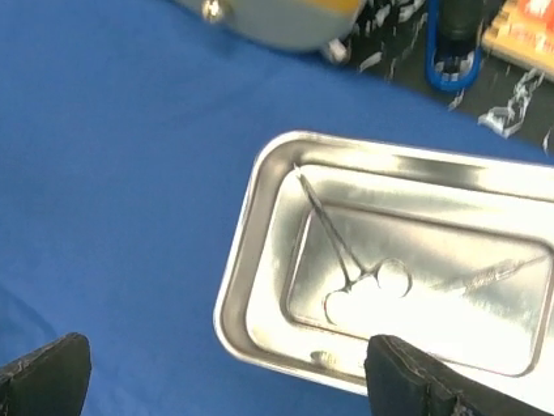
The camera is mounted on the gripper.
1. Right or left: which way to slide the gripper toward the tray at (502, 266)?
right
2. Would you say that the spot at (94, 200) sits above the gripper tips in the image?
yep
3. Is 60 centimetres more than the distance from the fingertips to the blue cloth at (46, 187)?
yep
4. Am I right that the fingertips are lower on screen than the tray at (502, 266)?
yep
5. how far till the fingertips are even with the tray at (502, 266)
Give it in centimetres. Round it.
approximately 14 centimetres
